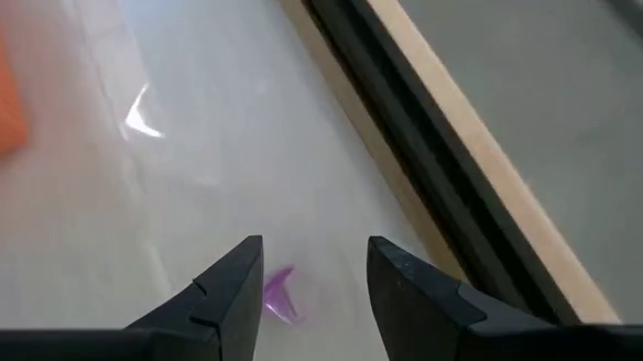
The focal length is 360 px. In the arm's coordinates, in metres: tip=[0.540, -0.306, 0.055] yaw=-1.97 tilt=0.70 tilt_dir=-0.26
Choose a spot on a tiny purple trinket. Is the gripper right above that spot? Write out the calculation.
Tiny purple trinket: at (279, 292)
Where the gripper would land: (325, 273)
Offset right in the picture ≈ -0.019 m
Offset up in the picture ≈ -0.007 m
Picture right, in the arm's axes = (cos(yaw), sin(yaw)) = (cos(-1.97), sin(-1.97)) = (-0.389, -0.921)
Picture up, in the arm's axes = (-sin(yaw), cos(yaw)) = (0.921, -0.389)
Move = offset right × picture right + offset up × picture up = -0.019 × (-0.389, -0.921) + (-0.007) × (0.921, -0.389) = (0.001, 0.020) m
Goal = tip + move = (0.540, -0.306) + (0.001, 0.020) = (0.541, -0.286) m
Length of the move = √(0.001² + 0.020²) = 0.02002 m
Lined up (within 0.02 m)? 0.02002 ≥ 0.02, so no
